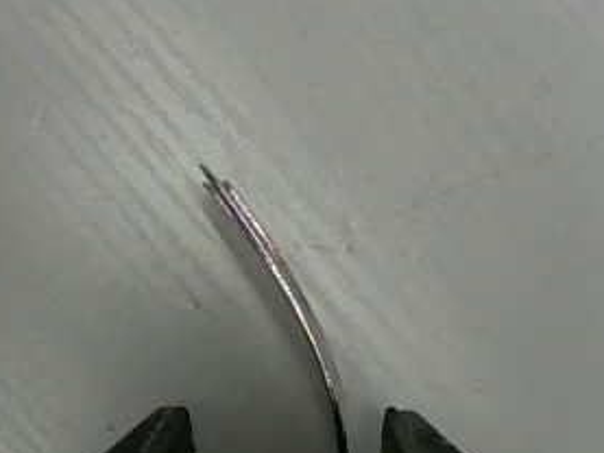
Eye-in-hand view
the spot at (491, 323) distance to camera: 15.8 centimetres
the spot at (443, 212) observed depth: 16.0 centimetres
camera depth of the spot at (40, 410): 14.7 centimetres
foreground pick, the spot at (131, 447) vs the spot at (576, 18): The spot at (131, 447)
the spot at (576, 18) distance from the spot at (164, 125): 8.0 centimetres
